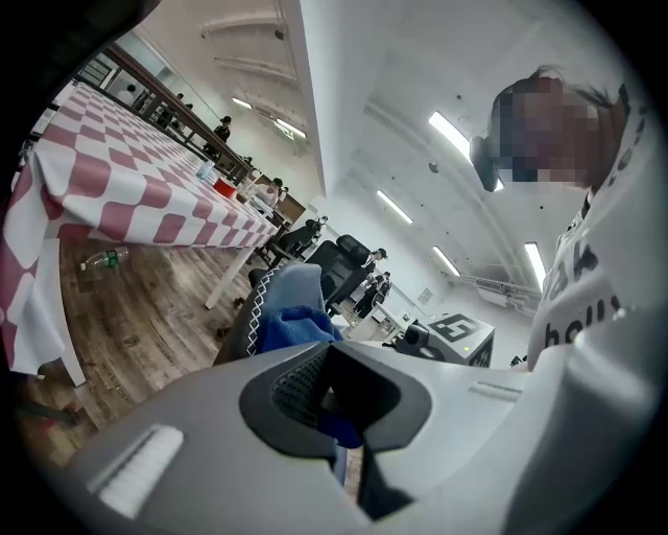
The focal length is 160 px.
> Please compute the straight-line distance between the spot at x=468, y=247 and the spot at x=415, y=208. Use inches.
72.1 inches
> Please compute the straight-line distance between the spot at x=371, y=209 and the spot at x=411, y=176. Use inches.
74.6 inches
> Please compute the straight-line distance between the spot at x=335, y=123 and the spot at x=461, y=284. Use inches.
247.7 inches
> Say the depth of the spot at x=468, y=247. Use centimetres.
350.1 centimetres
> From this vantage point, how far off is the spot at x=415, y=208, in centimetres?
401.9 centimetres
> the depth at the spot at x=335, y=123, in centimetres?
214.8 centimetres
